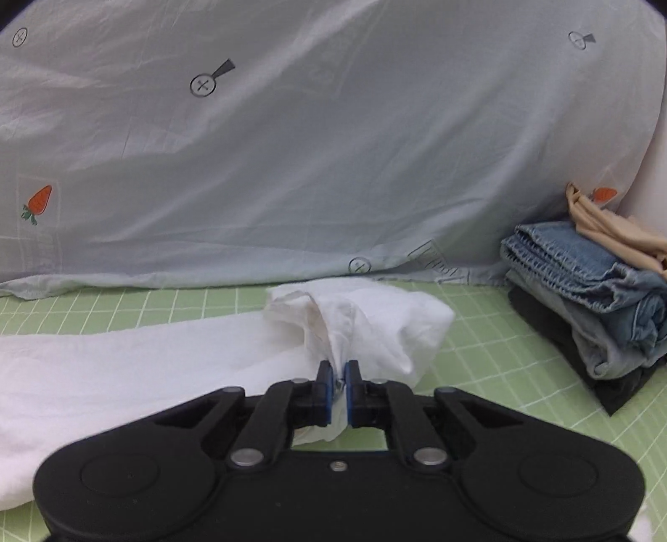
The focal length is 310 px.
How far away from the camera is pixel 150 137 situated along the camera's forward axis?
28.9 cm

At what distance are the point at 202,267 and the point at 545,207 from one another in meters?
0.483

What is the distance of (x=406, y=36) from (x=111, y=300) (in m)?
0.457

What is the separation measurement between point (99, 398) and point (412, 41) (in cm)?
47.1

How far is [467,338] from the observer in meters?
0.328

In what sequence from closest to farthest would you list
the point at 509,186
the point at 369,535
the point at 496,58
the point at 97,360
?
the point at 369,535 < the point at 97,360 < the point at 496,58 < the point at 509,186

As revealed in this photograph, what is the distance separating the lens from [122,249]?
0.345m

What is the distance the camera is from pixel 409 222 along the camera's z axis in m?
0.387

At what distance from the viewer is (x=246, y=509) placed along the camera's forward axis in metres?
0.039

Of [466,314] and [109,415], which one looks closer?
[109,415]

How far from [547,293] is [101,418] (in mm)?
466

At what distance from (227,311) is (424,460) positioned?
30.7 cm

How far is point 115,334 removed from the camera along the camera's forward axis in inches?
10.58

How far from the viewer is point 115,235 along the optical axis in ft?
1.101

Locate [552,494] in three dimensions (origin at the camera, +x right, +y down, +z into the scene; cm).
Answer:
(3.9, 3.9, 3.5)

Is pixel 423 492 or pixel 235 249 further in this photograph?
pixel 235 249

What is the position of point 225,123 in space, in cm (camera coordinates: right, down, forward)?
(-11.9, -16.3, 30.4)

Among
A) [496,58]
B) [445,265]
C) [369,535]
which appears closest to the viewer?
[369,535]

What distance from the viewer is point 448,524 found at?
35 millimetres

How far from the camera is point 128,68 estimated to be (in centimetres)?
23.4

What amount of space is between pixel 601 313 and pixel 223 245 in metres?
0.441

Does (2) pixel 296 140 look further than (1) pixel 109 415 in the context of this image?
Yes

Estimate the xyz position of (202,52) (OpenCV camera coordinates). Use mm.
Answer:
(-139, -232, 251)
